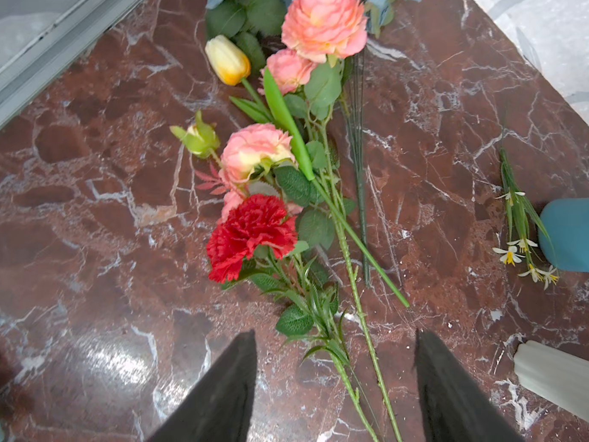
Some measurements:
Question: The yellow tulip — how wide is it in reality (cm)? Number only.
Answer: 3.3

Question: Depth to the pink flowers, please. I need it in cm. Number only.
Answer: 23.3

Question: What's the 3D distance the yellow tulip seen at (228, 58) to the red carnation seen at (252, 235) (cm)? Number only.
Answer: 17.1

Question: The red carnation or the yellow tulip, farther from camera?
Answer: yellow tulip

